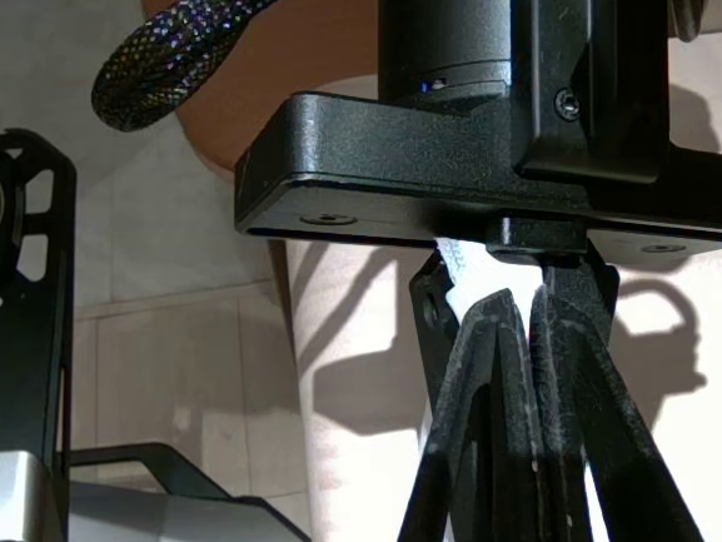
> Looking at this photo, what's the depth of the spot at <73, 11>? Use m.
1.651 m
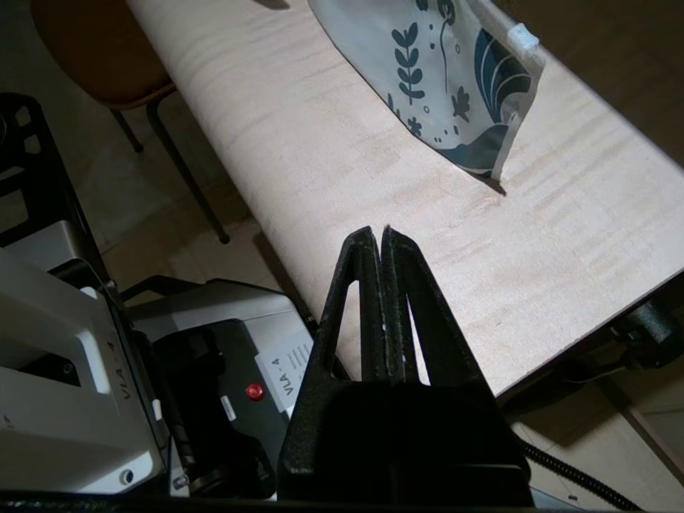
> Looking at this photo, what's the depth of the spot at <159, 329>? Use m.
0.839 m
